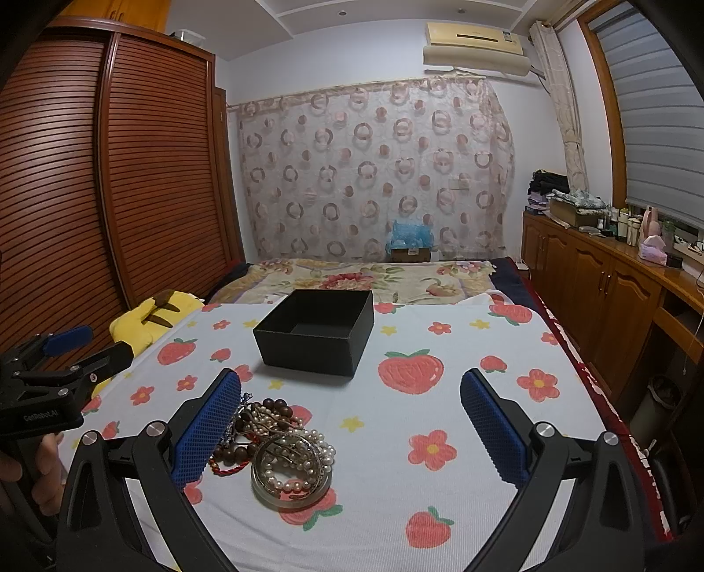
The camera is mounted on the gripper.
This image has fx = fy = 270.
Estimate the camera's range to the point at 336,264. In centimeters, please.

157.5 cm

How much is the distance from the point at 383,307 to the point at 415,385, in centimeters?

19.7 cm

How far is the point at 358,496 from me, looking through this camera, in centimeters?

17.5 cm

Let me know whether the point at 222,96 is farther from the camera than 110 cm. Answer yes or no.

yes

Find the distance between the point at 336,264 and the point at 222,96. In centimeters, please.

193.5 cm

